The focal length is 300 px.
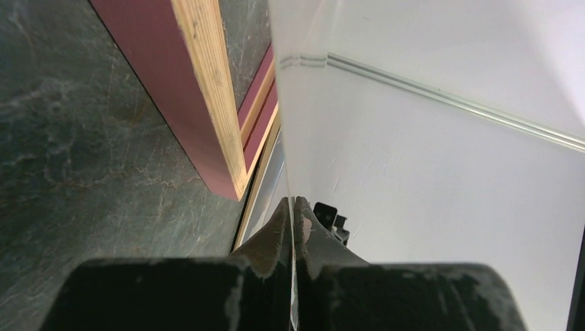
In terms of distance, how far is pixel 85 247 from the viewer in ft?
0.279

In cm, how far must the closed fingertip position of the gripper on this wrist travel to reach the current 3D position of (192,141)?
5.9

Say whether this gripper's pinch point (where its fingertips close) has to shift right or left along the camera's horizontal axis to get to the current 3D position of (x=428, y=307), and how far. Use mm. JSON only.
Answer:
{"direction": "right", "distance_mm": 16}

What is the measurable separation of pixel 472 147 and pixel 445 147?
0.269 ft

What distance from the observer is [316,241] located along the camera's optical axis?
90 mm

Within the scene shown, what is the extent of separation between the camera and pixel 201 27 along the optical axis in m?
0.065

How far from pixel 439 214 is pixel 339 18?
0.615 m

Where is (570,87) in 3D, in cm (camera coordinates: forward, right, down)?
(71.9, 66.4, -19.3)

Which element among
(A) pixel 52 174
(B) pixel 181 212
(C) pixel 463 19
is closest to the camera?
(A) pixel 52 174

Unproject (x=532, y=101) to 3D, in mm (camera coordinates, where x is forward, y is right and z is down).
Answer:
(813, 649, -181)

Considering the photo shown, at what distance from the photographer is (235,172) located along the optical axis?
149 mm

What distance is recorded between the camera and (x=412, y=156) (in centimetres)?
90.1

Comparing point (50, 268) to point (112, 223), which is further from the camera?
point (112, 223)

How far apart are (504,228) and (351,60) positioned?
26.54 inches

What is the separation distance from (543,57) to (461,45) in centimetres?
17.1

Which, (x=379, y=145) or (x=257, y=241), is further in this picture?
(x=379, y=145)

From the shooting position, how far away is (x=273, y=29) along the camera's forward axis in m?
0.212

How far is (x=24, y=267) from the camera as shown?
2.59 inches

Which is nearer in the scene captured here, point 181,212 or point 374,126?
point 181,212

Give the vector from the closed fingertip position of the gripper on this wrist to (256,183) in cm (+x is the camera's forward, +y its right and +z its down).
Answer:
(22.0, -4.8, 0.3)

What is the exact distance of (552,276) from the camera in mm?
852

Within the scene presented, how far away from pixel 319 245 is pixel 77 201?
6.5cm

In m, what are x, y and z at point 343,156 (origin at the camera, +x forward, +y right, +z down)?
(0.895, 0.139, -0.031)

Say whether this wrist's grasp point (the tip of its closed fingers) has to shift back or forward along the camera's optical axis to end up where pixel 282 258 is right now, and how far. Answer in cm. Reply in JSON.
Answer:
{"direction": "back", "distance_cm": 7.2}

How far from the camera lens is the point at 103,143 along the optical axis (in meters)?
0.077

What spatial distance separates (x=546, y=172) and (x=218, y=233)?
103.0 cm

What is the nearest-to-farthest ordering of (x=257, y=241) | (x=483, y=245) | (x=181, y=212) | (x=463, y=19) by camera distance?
(x=257, y=241), (x=181, y=212), (x=463, y=19), (x=483, y=245)
